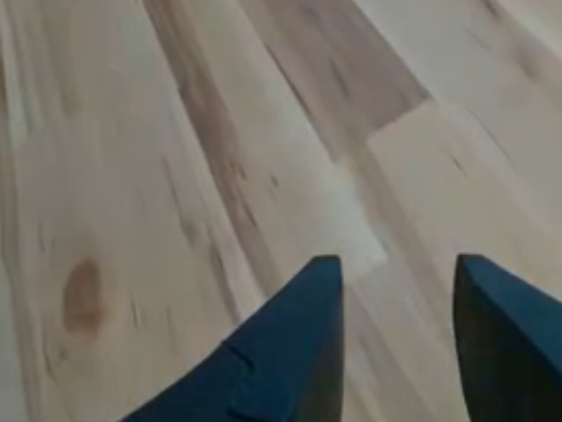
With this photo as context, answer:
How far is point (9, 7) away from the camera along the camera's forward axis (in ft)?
1.42

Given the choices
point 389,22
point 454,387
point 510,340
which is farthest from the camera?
point 389,22

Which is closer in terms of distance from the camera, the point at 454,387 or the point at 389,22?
the point at 454,387

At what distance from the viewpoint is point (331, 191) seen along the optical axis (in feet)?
0.81

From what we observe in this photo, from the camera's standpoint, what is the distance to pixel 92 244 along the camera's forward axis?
0.29m

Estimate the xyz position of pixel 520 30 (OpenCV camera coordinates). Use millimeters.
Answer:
(89, -67, 247)

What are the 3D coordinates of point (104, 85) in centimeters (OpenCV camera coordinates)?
(-8.5, -6.2, 34.3)

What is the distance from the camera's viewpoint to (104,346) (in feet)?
0.84

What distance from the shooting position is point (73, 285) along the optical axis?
0.920ft

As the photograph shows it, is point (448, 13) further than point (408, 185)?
Yes

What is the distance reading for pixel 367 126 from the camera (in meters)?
0.26

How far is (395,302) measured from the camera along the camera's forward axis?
21.5 centimetres

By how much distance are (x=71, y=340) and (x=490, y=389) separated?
0.685 ft

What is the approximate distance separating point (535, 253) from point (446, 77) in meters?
0.08

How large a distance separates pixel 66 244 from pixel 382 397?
156 millimetres

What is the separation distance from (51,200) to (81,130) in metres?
0.04

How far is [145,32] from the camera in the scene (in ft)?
1.16

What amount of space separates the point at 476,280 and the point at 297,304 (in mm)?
25

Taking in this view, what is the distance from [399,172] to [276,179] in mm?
49

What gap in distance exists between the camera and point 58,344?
26.8 centimetres

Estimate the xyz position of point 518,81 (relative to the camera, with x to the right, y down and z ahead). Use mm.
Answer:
(84, -46, 236)

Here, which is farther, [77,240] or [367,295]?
[77,240]

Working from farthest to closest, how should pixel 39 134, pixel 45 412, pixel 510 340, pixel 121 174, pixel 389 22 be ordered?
pixel 39 134, pixel 121 174, pixel 389 22, pixel 45 412, pixel 510 340
